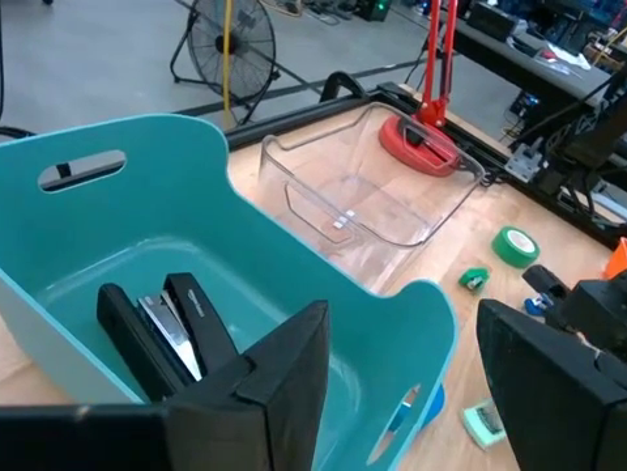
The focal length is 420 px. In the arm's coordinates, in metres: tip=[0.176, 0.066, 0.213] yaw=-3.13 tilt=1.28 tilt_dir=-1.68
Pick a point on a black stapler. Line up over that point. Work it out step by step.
Black stapler: at (165, 332)
Where the gripper would land: below the picture
Offset right in the picture ≈ -0.082 m
Offset up in the picture ≈ 0.110 m
Picture right, in the arm's axes = (cos(yaw), sin(yaw)) = (cos(-3.13), sin(-3.13)) = (-1.000, -0.012)
Picture up, in the arm's axes = (-sin(yaw), cos(yaw)) = (0.012, -1.000)
Move = offset right × picture right + offset up × picture up = -0.082 × (-1.000, -0.012) + 0.110 × (0.012, -1.000) = (0.083, -0.109) m
Target = tip + move = (0.176, 0.066) + (0.083, -0.109) = (0.259, -0.043) m
Distance to move = √(0.083² + (-0.109)²) = 0.137 m
Already lined up (within 0.02 m)? 0.137 ≥ 0.02, so no
